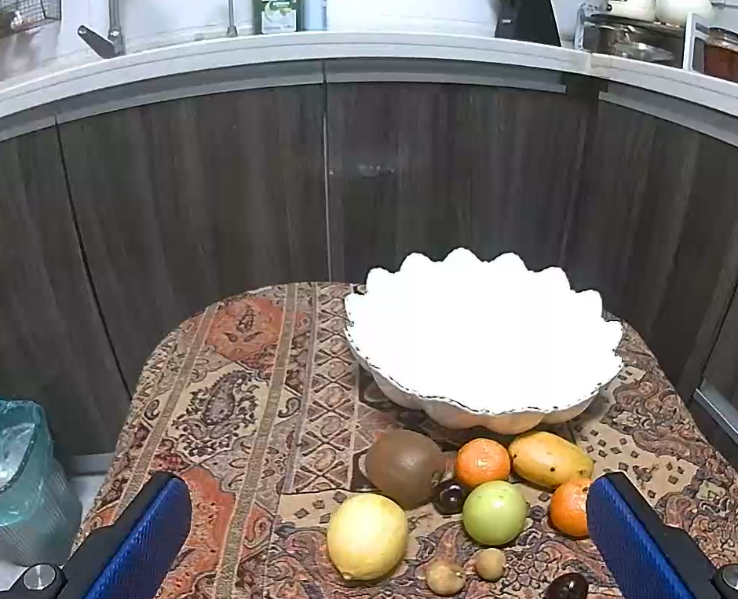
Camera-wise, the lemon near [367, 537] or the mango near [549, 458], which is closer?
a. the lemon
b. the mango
a
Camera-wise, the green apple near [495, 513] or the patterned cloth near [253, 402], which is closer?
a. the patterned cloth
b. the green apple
b
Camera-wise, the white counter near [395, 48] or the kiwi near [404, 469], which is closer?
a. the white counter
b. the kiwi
b
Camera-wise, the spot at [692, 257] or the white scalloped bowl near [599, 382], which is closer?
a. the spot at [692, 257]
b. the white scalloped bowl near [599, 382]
b
